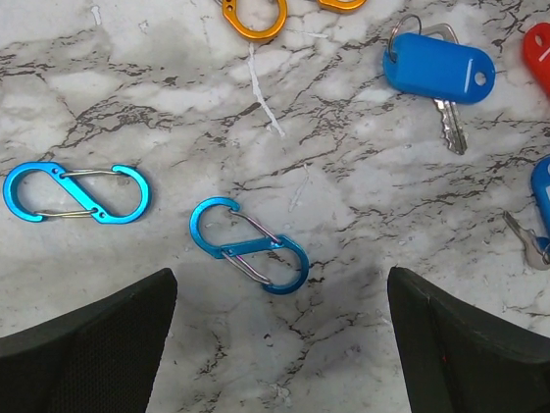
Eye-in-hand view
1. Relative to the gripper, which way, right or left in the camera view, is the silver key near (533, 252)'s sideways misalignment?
right
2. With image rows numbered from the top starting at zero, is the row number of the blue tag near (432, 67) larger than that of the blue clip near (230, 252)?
no
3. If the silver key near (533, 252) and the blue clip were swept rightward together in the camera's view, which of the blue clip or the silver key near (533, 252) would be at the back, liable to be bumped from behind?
the blue clip
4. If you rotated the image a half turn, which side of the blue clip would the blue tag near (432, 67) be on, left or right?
left
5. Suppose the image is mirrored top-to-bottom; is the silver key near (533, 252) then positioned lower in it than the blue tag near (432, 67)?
no
